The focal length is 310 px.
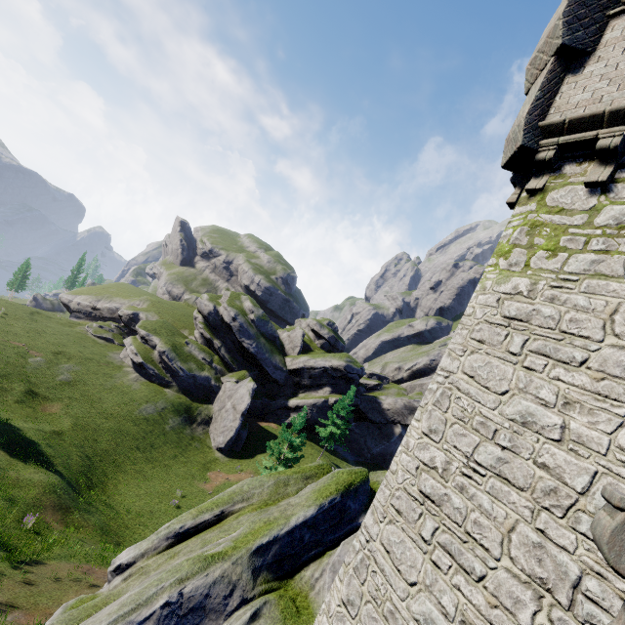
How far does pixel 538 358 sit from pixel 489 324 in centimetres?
103

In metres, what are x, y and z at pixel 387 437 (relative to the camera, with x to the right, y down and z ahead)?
(11.52, 19.35, 48.19)

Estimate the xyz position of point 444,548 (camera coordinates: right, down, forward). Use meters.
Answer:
(2.20, 3.93, 5.21)

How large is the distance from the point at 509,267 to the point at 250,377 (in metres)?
40.1

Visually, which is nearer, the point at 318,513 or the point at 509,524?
the point at 509,524

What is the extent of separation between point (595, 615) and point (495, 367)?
10.8ft

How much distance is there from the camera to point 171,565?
8234 mm

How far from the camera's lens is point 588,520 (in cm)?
415

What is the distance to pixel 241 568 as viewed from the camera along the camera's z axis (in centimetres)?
770

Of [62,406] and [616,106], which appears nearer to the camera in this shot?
[616,106]

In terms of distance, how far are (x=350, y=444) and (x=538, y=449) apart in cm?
4970

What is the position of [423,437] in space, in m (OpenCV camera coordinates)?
(2.19, 2.46, 6.17)

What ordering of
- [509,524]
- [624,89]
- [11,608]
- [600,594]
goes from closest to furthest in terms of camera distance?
[600,594]
[509,524]
[624,89]
[11,608]

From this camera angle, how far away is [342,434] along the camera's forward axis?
127ft

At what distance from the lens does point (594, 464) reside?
4.31 metres

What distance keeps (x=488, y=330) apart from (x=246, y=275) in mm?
69169

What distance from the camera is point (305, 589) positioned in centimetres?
796

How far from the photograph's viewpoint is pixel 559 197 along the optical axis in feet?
19.7

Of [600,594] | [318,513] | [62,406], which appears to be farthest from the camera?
[62,406]

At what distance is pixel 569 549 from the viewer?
4176 mm

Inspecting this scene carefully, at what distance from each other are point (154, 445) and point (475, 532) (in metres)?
36.1

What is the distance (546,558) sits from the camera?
14.1ft

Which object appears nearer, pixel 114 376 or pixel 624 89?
pixel 624 89
